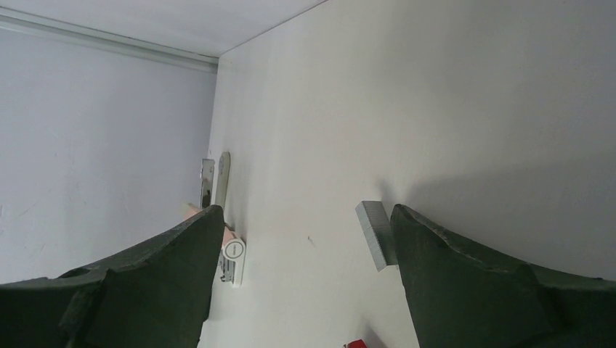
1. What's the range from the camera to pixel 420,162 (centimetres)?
15 centimetres
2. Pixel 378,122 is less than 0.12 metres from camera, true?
No
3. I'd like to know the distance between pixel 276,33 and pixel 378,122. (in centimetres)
21 centimetres
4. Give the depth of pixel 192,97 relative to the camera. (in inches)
25 inches
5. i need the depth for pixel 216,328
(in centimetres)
46 centimetres
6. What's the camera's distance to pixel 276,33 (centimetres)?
33 centimetres
